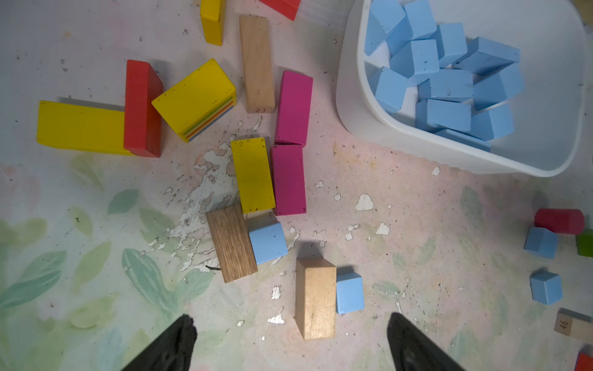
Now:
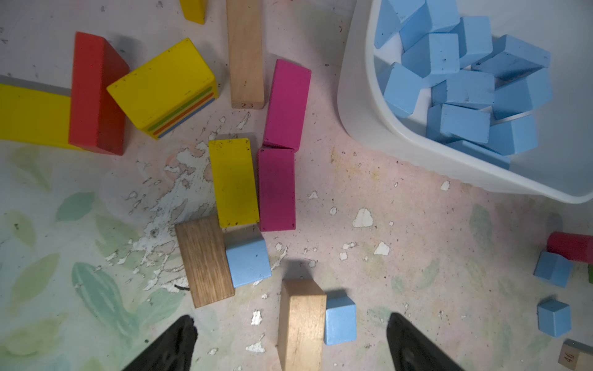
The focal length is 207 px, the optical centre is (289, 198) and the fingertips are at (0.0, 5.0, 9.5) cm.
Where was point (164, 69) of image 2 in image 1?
[195, 84]
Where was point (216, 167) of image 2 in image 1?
[238, 163]
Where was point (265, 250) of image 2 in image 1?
[281, 232]
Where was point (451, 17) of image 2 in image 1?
[429, 26]
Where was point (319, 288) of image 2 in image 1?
[329, 263]
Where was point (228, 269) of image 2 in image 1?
[251, 248]
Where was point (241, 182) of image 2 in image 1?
[259, 174]
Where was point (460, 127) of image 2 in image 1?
[444, 118]
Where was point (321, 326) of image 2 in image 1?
[333, 294]
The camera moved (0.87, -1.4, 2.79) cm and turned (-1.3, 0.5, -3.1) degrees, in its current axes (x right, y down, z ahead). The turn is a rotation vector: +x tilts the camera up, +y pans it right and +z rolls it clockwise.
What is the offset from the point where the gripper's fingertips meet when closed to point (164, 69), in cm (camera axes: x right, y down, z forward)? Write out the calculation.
Match in image 1: (195, 84)
Lens distortion: small
Without the rotation = (195, 84) rotated by (1.3, -0.5, 3.1) degrees = (198, 72)
Parallax in x = 198 - 164 = 34 px
Pixels from centre = 198 - 289 = -91 px
Depth = (focal length * move right - pixels from centre * move ahead) / parallax = (207 * 0.87 - (-91) * 2.79) / 34 = (180.09 - (-253.89)) / 34 = 433.98 / 34 = 12.8 cm
Right of the camera ≈ -7.7 cm
Down from the camera ≈ -7.5 cm
From the fingertips = (right, down, depth) - fingertips = (-7.7, -7.5, 12.8) - (0.0, 5.0, 9.5) = (-7.7, -12.5, 3.3) cm
Between the fingers? no
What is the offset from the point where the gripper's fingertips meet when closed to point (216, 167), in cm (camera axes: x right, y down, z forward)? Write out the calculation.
Match in image 1: (238, 163)
Lens distortion: small
Without the rotation = (238, 163) rotated by (1.3, -0.5, 3.1) degrees = (238, 155)
Parallax in x = 238 - 216 = 22 px
Pixels from centre = 238 - 289 = -51 px
Depth = (focal length * move right - pixels from centre * move ahead) / parallax = (207 * 0.87 - (-51) * 2.79) / 22 = (180.09 - (-142.29)) / 22 = 322.38 / 22 = 14.7 cm
Right of the camera ≈ -5.2 cm
Down from the camera ≈ -2.0 cm
From the fingertips = (right, down, depth) - fingertips = (-5.2, -2.0, 14.7) - (0.0, 5.0, 9.5) = (-5.2, -7.0, 5.2) cm
Between the fingers? no
